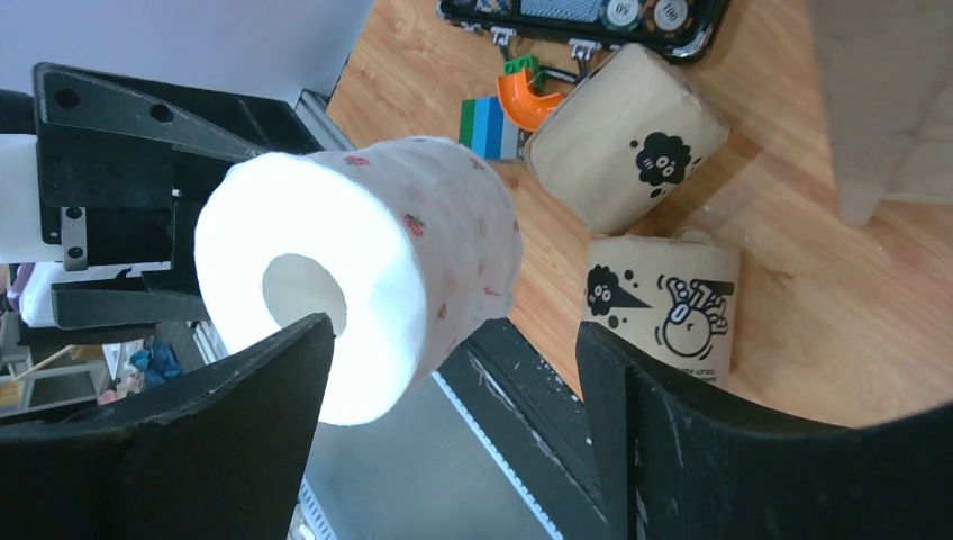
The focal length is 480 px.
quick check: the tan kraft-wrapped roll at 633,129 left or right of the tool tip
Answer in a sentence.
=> To bring the tool in line with the tan kraft-wrapped roll at 633,129, nudge it right.
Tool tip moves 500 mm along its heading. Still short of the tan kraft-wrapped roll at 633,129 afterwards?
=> no
